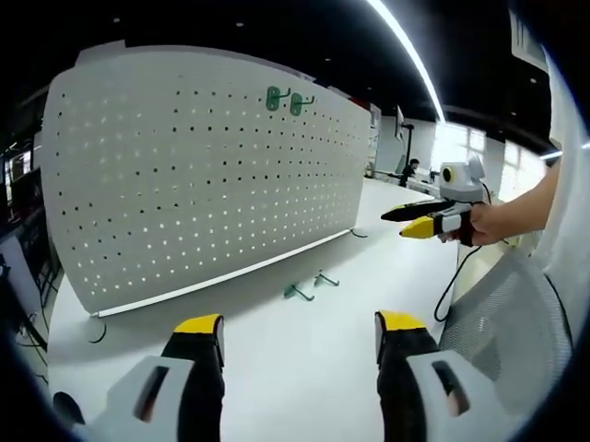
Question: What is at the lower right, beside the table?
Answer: A grey mesh chair

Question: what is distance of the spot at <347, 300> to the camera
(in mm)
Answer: 316 mm from the camera.

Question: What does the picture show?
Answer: A gripper's view of a white table with an upright perforated board and green hooks, while a person's arm holds another gripper on the right.

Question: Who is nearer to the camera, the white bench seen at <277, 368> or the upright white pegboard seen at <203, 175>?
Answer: The white bench is nearer the lens.

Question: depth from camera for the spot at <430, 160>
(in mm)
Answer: Close to 4279 mm.

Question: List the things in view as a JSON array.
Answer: ["pegboard", "green hooks", "white table", "gripper fingers with yellow tips", "hand-held gripper", "person's arm", "mesh chair", "black cable", "ceiling light", "windows"]

